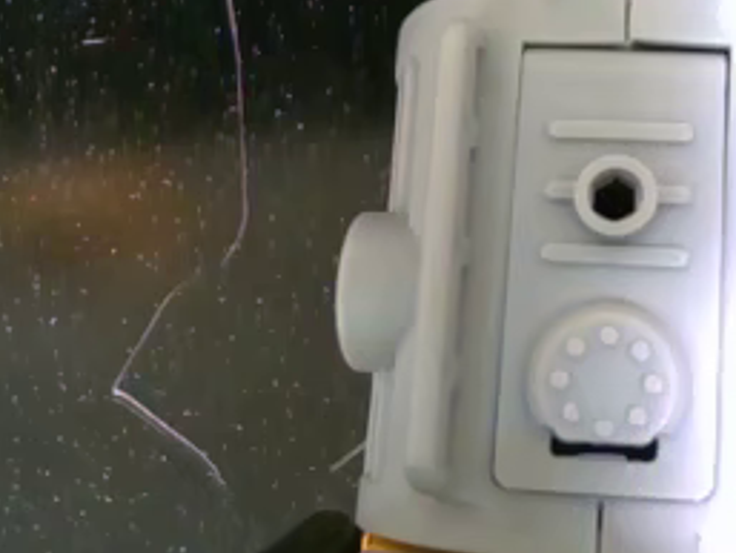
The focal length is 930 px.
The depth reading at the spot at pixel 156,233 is 16.3 centimeters.
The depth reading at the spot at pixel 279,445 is 15.0 centimeters.
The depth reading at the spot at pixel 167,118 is 16.7 centimeters.
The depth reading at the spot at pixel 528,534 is 7.1 centimeters.
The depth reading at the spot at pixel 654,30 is 7.2 centimeters.
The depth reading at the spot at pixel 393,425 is 7.8 centimeters.
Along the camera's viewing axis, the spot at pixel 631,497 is 6.9 centimeters out.
